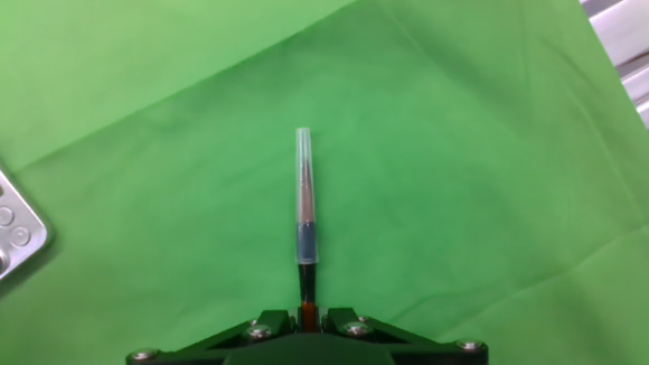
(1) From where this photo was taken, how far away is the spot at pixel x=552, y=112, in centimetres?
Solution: 27.8 centimetres.
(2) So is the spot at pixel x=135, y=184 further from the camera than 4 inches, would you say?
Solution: Yes.
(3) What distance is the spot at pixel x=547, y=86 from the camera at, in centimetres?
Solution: 27.8 centimetres.
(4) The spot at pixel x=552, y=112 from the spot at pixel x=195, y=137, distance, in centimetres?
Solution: 19.2 centimetres.
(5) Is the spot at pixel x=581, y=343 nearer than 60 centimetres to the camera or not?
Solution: Yes.
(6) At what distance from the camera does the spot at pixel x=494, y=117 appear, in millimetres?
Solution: 275 millimetres.
